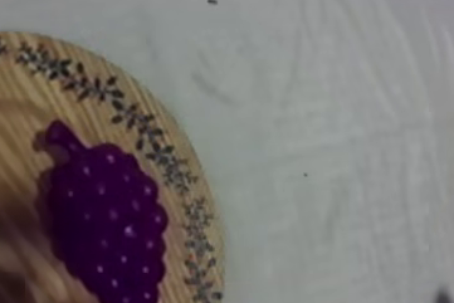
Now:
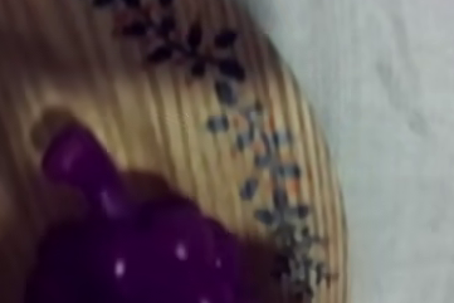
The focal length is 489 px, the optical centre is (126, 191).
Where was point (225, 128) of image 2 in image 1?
[121, 120]
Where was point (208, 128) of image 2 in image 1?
[113, 122]
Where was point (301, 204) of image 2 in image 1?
[167, 146]
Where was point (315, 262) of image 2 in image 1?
[184, 172]
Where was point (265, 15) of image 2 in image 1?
[129, 68]
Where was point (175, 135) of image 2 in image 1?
[98, 129]
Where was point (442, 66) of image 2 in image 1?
[231, 66]
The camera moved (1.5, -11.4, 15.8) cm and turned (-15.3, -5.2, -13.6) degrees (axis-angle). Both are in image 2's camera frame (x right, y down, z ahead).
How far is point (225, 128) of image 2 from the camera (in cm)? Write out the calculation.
Match in image 1: (121, 120)
Lens distortion: small
With the camera's turn undone = (121, 120) rotated by (15.3, 5.2, 13.6) degrees = (201, -15)
Disparity in y = -15 - 128 = -143 px
Pixels from centre = -15 - 191 = -206 px
Depth = (focal length * move down - pixels from centre * move ahead) / disparity = (489 * (-11.4) - (-206) * 15.8) / (-143) = (-5574.6 - (-3254.8)) / (-143) = -2319.8 / (-143) = 16.2 cm
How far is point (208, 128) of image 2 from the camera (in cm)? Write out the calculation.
Match in image 1: (113, 122)
Lens distortion: small
With the camera's turn undone = (113, 122) rotated by (15.3, 5.2, 13.6) degrees = (192, -15)
Disparity in y = -15 - 128 = -143 px
Pixels from centre = -15 - 191 = -206 px
Depth = (focal length * move down - pixels from centre * move ahead) / disparity = (489 * (-11.4) - (-206) * 15.8) / (-143) = (-5574.6 - (-3254.8)) / (-143) = -2319.8 / (-143) = 16.2 cm
